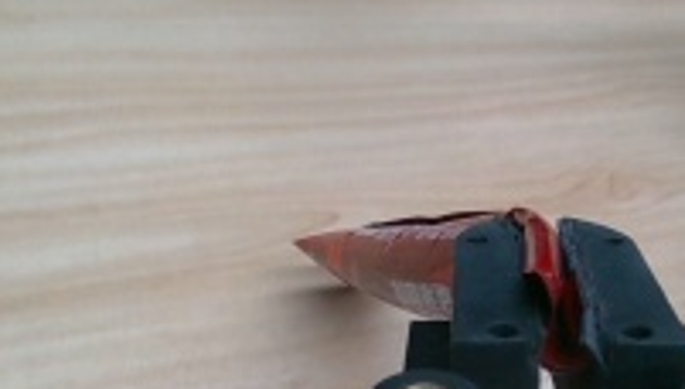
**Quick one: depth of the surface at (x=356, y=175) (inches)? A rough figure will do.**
10 in.

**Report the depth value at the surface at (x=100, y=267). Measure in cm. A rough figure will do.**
21 cm.

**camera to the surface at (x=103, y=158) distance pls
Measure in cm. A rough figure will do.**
25 cm.

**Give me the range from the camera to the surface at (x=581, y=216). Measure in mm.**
245 mm.

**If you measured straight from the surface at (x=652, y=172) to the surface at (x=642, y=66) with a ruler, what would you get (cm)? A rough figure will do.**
8 cm.

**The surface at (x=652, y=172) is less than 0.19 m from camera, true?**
No.

